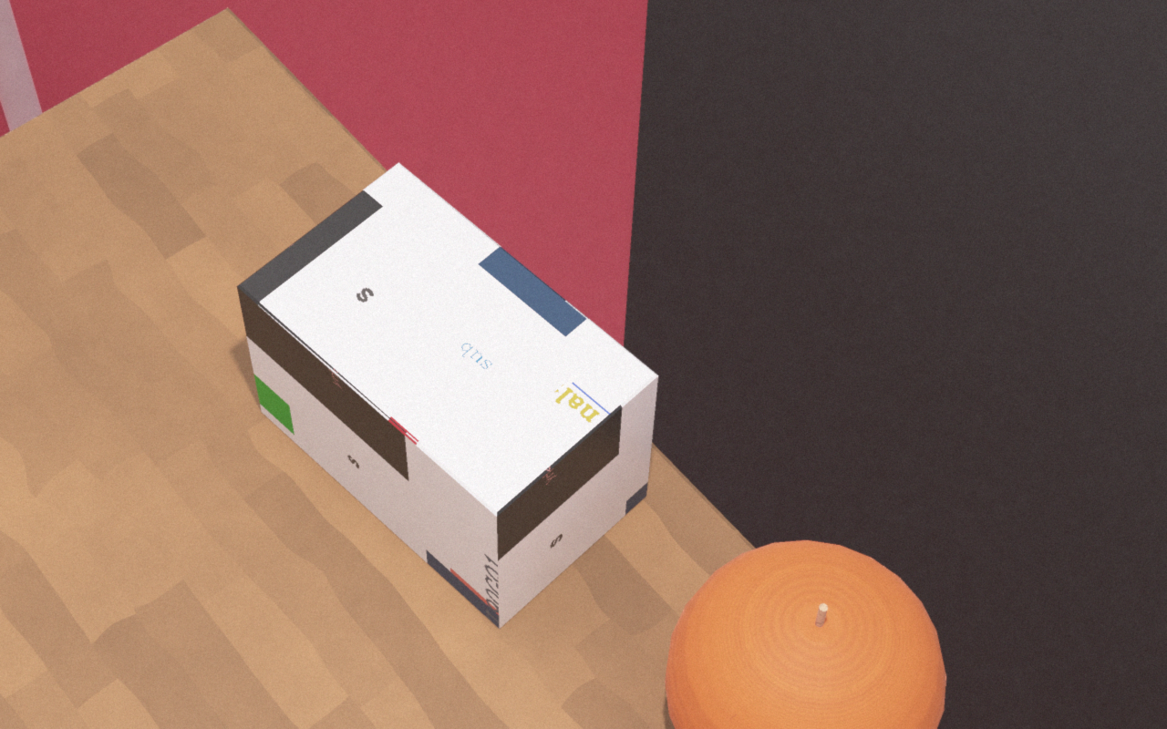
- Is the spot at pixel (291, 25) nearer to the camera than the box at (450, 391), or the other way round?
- The box at (450, 391).
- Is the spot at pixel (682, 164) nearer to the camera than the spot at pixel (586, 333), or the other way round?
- The spot at pixel (586, 333).
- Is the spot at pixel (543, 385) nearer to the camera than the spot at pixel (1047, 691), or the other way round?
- The spot at pixel (543, 385).
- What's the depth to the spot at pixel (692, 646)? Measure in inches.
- 24.8 in, roughly.
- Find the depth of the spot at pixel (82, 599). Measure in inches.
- Approximately 27.6 in.
